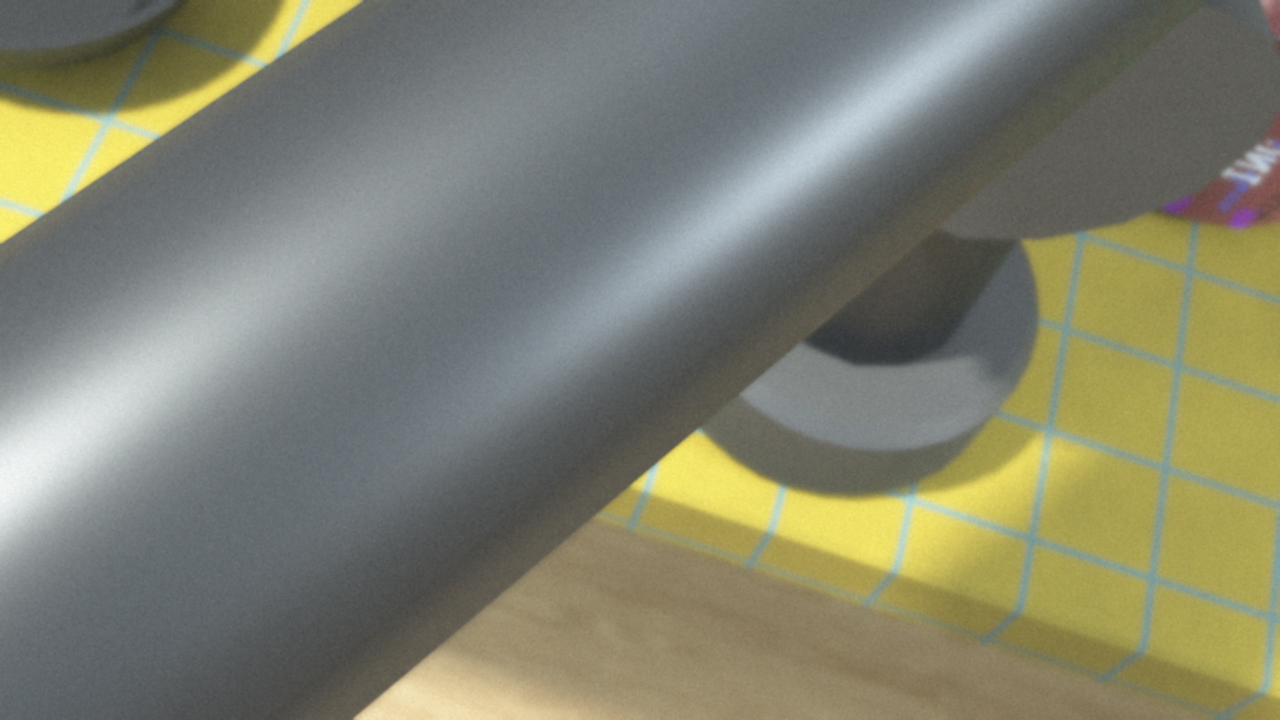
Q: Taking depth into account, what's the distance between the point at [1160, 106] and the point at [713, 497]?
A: 16.1 centimeters
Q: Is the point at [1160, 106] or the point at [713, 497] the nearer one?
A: the point at [1160, 106]
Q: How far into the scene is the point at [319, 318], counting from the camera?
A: 13.3 centimeters
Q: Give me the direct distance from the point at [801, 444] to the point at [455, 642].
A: 66.5 centimeters
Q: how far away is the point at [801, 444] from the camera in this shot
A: 38.5 centimeters
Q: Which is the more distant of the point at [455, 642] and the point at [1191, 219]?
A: the point at [455, 642]
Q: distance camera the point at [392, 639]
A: 14.3 centimeters
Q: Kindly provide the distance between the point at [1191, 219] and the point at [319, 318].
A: 37.4 centimeters
